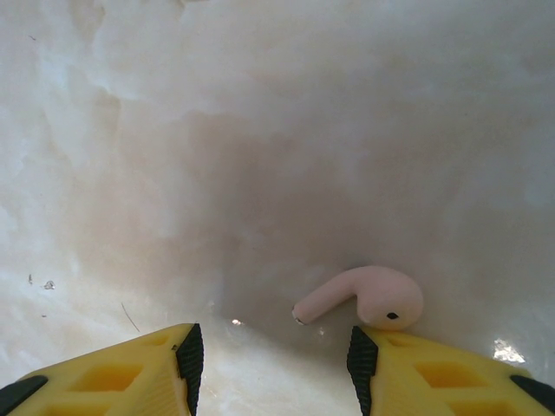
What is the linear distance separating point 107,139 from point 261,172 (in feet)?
0.17

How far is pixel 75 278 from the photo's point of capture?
0.12 metres

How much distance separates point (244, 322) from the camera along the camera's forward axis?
102 millimetres

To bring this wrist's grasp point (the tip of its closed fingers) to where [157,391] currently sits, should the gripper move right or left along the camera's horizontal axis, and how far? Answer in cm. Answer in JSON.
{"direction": "left", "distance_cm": 2.4}

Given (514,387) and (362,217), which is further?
(362,217)

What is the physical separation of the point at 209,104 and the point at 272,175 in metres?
0.03

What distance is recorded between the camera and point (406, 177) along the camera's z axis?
0.08 metres

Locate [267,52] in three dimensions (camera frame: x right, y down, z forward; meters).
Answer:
(-0.003, -0.040, 0.086)

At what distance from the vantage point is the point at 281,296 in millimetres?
97

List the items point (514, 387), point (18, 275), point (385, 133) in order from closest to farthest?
point (514, 387)
point (385, 133)
point (18, 275)

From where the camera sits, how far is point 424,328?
0.09 m

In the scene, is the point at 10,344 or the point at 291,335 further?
the point at 10,344

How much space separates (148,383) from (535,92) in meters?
0.10

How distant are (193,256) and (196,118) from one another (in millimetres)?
41

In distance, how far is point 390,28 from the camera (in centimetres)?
7.6

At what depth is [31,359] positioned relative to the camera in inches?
5.44

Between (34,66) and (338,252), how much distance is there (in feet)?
0.38

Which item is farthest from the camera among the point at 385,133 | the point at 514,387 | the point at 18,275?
the point at 18,275

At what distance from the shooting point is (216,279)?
103mm

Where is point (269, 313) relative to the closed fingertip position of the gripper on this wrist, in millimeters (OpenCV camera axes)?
(-3, -6, 6)

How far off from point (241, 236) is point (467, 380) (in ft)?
0.21

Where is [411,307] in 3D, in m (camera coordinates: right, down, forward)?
(0.034, 0.024, 0.085)

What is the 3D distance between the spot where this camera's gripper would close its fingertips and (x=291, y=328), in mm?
6

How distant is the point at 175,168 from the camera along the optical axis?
0.10m

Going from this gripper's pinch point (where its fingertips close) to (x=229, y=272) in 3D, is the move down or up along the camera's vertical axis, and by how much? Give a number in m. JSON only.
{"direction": "up", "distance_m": 0.017}

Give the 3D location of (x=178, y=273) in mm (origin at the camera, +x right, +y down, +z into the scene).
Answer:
(-31, 19, 107)
